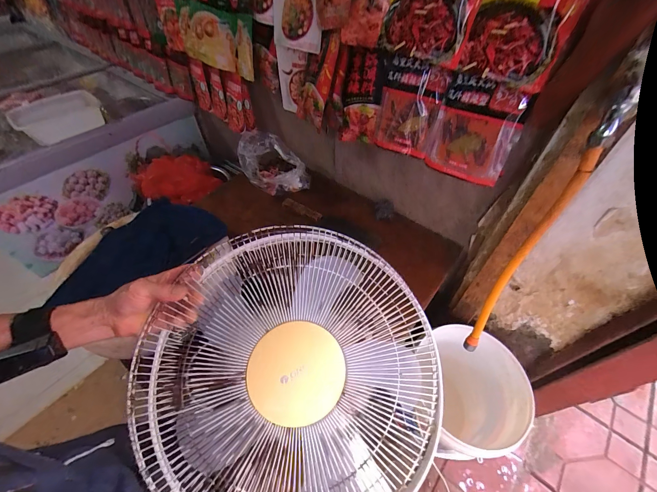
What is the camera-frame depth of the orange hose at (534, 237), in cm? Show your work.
Edges: (597, 146), (464, 347)
Physical size across the line of sight ≈ 38.7 cm
Size in pixels = √((597 - 464)² + (347 - 146)²) = 241 px
Focal length ≈ 280 px
Depth = focal length × physical size / size in pixels = 280 × 38.7 / 241 = 45.0 cm
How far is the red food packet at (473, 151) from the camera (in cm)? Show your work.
Edges: (431, 132), (509, 154)
Physical size across the line of sight ≈ 17.4 cm
Size in pixels = √((509 - 431)² + (154 - 132)²) = 81 px
Depth = focal length × physical size / size in pixels = 280 × 17.4 / 81 = 60.1 cm
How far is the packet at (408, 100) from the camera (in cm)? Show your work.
Edges: (422, 60), (396, 152)
Physical size across the line of sight ≈ 22.2 cm
Size in pixels = √((422 - 396)² + (152 - 60)²) = 96 px
Depth = focal length × physical size / size in pixels = 280 × 22.2 / 96 = 64.8 cm
